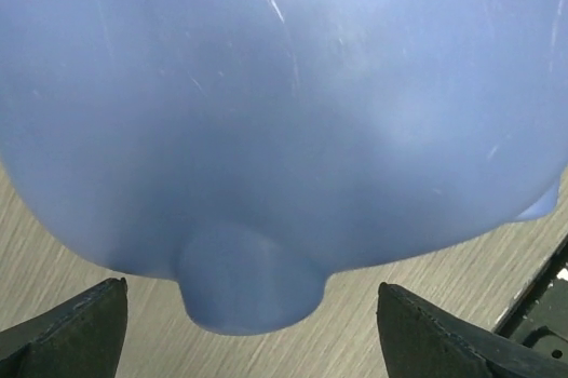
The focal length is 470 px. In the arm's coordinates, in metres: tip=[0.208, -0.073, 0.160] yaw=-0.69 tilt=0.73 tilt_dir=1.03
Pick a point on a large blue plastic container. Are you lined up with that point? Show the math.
Large blue plastic container: at (270, 130)
Going straight down, the gripper lands at: (251, 290)
Error right in the image ~ 0.012 m
Error up in the image ~ 0.047 m
Image right, in the arm's axes = (cos(yaw), sin(yaw)) = (cos(-0.69), sin(-0.69)) = (0.771, -0.637)
Image up, in the arm's axes = (-sin(yaw), cos(yaw)) = (0.637, 0.771)
Move = error right * image right + error up * image up = 0.012 * (0.771, -0.637) + 0.047 * (0.637, 0.771) = (0.039, 0.029) m
New position = tip + move = (0.208, -0.073) + (0.039, 0.029) = (0.247, -0.044) m
Distance to move = sqrt(0.039**2 + 0.029**2) = 0.049 m
Lined up (within 0.02 m)? 0.049 >= 0.02, so no
